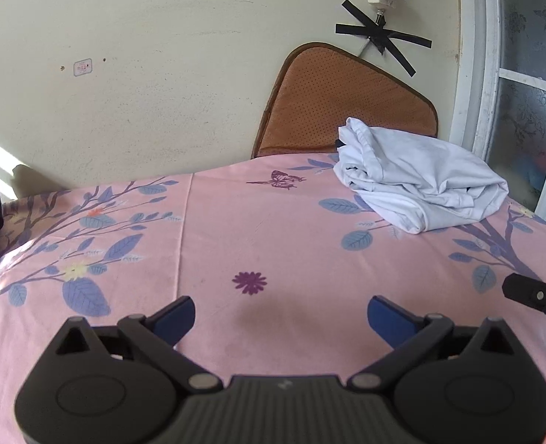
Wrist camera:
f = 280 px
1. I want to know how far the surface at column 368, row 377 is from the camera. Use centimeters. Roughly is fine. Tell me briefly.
It's about 6 centimetres away.
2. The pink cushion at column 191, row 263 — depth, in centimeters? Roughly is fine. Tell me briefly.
I can't see the pink cushion here.
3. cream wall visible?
yep
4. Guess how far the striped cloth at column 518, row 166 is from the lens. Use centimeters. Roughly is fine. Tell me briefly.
I can't answer that: there isn't a striped cloth in the photo.
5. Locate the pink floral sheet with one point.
column 277, row 232
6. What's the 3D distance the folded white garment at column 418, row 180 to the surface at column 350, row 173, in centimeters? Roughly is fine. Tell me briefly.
9 centimetres or so.
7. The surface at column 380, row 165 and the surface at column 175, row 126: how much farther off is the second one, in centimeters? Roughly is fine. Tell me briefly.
My estimate is 10 centimetres.
